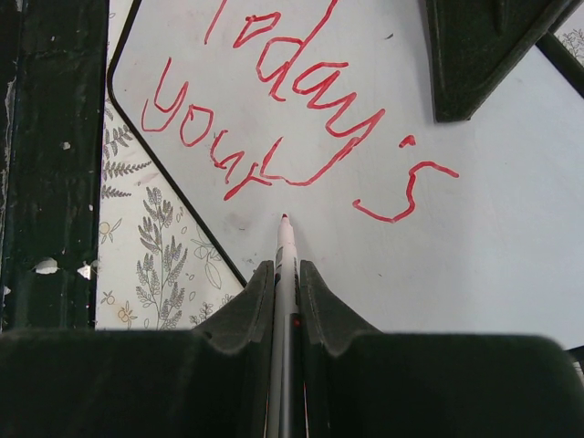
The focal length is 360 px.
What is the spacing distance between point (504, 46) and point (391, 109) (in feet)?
0.15

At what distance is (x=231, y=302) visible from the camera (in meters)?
0.10

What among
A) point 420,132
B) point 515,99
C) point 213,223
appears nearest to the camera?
point 515,99

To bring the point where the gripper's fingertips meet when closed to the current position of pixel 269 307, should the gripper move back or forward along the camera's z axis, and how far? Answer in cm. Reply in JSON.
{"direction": "back", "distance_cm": 5.3}

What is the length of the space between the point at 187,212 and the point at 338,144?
13.6 cm

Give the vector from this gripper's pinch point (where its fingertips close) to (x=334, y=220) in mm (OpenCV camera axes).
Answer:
(24, -21, 43)

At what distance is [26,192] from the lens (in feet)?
0.86

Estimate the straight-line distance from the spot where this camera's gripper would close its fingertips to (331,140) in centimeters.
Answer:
7.0

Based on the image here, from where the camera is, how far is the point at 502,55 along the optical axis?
0.413ft

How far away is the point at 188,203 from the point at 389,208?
149 millimetres

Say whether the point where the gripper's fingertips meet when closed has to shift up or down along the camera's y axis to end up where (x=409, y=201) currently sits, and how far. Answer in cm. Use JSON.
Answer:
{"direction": "up", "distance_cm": 2.9}

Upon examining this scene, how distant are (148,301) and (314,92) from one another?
0.18m

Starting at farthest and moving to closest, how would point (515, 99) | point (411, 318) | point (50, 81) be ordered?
point (50, 81) → point (411, 318) → point (515, 99)

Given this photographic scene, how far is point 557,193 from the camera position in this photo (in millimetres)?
138

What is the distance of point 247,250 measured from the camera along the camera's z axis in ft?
0.79

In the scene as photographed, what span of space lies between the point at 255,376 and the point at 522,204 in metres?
0.13

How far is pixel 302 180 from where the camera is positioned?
0.637 feet

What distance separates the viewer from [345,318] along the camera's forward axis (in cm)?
8.7

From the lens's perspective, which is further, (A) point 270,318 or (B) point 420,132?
(B) point 420,132

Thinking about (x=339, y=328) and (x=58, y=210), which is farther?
(x=58, y=210)

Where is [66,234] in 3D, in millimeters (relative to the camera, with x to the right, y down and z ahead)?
(-166, 9, 261)

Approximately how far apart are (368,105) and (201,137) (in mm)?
113

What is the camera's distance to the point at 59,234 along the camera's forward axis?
0.26 metres

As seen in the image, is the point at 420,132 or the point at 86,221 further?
the point at 86,221

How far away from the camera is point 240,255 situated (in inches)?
9.68

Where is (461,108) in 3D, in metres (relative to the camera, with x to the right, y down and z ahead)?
(0.066, -0.045, 0.139)

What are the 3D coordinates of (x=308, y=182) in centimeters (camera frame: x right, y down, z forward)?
(0.9, -2.1, 19.3)
